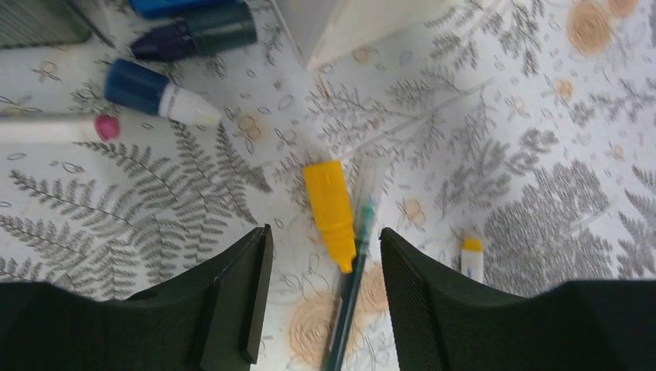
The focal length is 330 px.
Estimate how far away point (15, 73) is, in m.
0.15
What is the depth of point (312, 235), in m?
0.19
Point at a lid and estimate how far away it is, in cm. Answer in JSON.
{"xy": [135, 84], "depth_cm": 14.9}
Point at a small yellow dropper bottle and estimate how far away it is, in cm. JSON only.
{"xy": [324, 175], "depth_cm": 18.0}
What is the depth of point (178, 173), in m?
0.17
